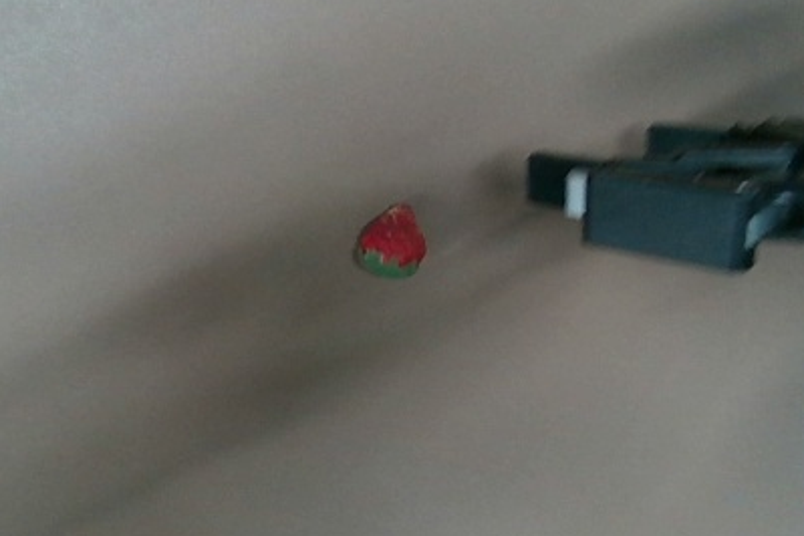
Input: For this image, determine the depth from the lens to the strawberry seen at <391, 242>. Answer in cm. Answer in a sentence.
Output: Looking through the camera, the strawberry seen at <391, 242> is about 37.0 centimeters away.
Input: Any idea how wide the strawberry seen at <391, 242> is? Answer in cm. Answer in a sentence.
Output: The real-world width of the strawberry seen at <391, 242> is close to 3.3 centimeters.
